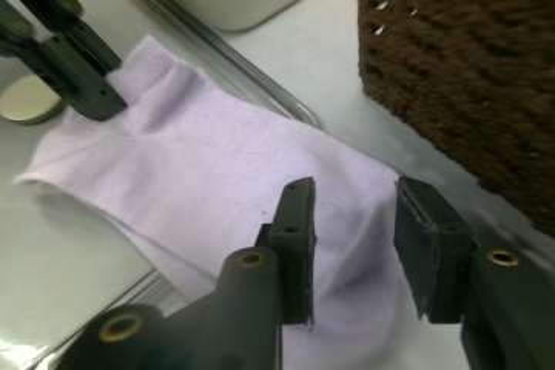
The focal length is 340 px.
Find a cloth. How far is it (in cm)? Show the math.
Pixel: (182, 167)
Opposite edges: (181, 290), (296, 124)
Size in the image = sqrt((296 - 181)**2 + (290 - 124)**2) = 202 px
True size ~ 8.3 cm
Depth = focal length * true size / size in the image = 340 * 8.3 / 202 = 14.0 cm
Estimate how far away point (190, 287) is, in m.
0.118
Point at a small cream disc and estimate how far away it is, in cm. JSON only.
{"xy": [30, 104], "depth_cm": 18.6}
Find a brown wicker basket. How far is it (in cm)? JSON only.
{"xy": [515, 77], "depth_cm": 11.0}
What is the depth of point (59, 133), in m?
0.166
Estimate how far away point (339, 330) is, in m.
0.126
